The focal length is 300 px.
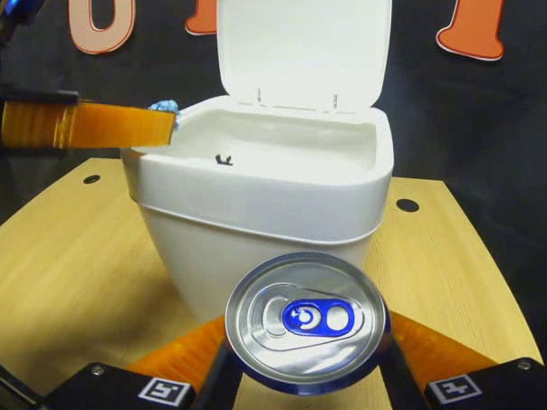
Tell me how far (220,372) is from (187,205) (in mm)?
134

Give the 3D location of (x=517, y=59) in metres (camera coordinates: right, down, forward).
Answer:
(0.469, -0.336, 0.370)

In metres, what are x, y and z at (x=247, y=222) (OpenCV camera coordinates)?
(-0.016, 0.012, 0.190)

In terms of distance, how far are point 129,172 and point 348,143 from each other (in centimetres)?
22.0

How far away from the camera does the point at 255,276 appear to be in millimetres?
124

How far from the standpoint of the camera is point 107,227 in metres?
0.537

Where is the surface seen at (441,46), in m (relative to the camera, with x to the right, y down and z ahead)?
(0.306, -0.344, 0.422)

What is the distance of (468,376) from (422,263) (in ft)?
1.478

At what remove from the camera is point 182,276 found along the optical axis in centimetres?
26.9

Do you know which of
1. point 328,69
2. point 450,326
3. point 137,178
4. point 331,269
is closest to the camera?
point 331,269

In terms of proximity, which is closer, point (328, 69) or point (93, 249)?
point (328, 69)

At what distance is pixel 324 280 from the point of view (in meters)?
0.119

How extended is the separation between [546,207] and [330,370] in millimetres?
794

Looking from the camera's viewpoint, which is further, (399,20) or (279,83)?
(399,20)

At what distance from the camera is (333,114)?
0.292m

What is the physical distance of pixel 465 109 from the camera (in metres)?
0.501

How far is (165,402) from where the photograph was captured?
2.46 inches

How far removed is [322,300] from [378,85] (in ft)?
0.807

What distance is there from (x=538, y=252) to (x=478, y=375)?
2.679 ft

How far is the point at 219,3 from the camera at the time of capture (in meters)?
0.254

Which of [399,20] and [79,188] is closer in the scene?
[399,20]

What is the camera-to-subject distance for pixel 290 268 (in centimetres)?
12.4

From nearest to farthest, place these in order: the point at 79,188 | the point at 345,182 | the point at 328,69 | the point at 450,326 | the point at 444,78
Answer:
the point at 345,182, the point at 328,69, the point at 450,326, the point at 444,78, the point at 79,188
